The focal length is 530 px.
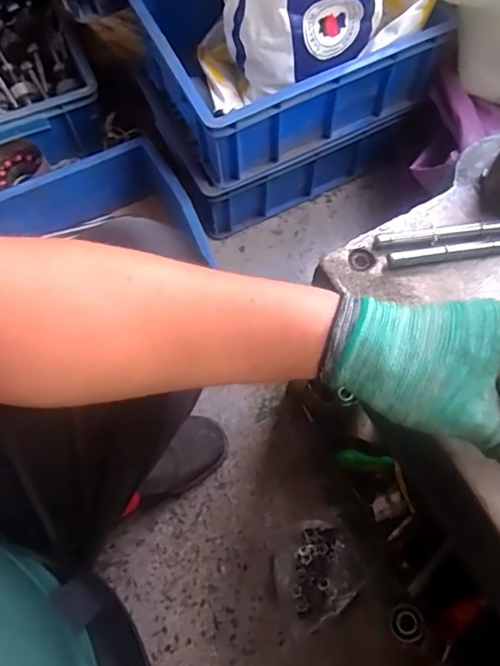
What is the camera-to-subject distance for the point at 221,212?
85.6cm

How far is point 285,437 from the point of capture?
817 millimetres

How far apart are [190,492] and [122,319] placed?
1.798 feet

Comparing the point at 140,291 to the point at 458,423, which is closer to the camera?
the point at 458,423

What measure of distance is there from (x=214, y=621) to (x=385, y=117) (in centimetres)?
80.1

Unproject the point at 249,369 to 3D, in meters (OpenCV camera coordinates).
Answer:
(0.000, 0.022, 0.314)

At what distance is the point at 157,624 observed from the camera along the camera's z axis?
745 mm

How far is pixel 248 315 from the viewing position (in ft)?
0.98

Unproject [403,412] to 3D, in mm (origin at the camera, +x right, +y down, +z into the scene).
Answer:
(83, 43, 285)

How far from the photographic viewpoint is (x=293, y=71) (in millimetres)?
756

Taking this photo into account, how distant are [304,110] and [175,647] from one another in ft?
2.50

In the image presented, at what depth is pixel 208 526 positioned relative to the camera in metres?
0.79

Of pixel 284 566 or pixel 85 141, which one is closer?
pixel 284 566

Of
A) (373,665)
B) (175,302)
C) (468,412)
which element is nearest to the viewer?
(468,412)

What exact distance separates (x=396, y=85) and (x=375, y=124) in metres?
0.07

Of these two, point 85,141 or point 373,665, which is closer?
point 373,665

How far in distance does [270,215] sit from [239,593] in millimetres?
604

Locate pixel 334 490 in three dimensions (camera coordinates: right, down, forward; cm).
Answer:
(12.7, 23.7, 79.5)

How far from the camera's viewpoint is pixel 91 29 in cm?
90.7

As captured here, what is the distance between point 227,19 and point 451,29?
1.040 ft

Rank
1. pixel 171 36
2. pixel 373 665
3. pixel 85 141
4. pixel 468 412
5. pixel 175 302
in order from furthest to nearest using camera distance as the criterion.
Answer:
pixel 85 141 → pixel 171 36 → pixel 373 665 → pixel 175 302 → pixel 468 412

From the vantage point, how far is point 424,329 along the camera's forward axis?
27.8cm

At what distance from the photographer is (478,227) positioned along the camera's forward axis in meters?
0.43
